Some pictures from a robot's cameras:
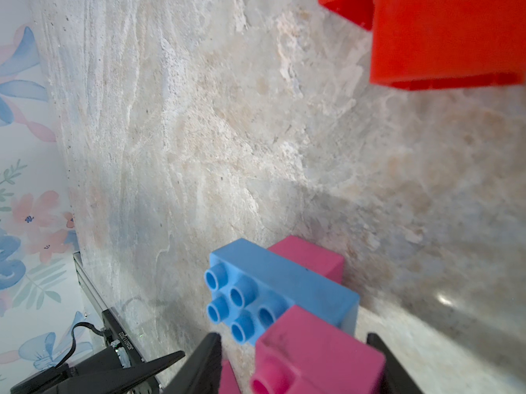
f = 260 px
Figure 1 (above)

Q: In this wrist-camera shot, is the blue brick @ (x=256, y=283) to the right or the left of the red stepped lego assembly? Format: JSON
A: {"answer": "left"}
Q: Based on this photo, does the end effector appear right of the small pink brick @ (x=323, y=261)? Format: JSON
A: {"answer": false}
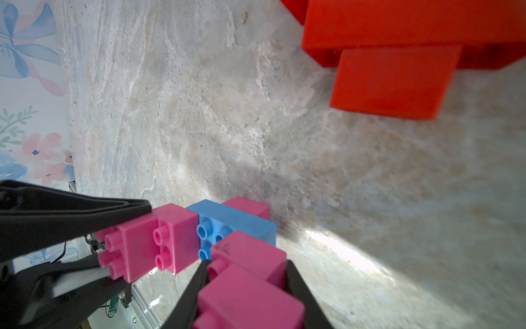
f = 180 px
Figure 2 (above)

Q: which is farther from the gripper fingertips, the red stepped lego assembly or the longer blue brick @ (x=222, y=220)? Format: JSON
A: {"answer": "red stepped lego assembly"}
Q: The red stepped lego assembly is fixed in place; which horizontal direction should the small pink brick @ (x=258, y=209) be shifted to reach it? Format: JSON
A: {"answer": "right"}
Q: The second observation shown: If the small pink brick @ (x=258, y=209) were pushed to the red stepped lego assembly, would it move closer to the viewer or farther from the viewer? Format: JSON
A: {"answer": "closer"}
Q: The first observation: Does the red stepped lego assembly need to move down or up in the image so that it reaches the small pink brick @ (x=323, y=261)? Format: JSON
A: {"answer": "down"}
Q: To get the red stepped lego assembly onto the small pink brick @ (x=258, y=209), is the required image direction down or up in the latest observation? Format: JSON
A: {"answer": "down"}
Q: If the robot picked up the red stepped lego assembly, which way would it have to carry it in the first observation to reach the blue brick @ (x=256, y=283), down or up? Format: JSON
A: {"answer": "down"}
